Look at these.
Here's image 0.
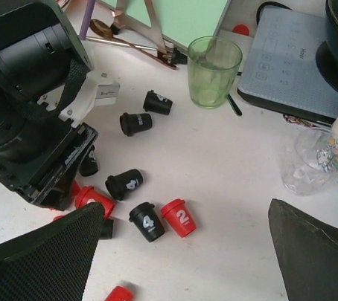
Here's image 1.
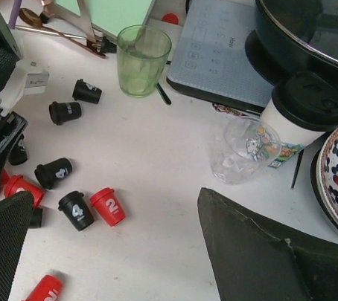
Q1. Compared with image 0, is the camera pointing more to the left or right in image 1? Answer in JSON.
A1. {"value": "right"}

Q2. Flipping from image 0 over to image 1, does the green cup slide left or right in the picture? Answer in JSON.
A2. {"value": "left"}

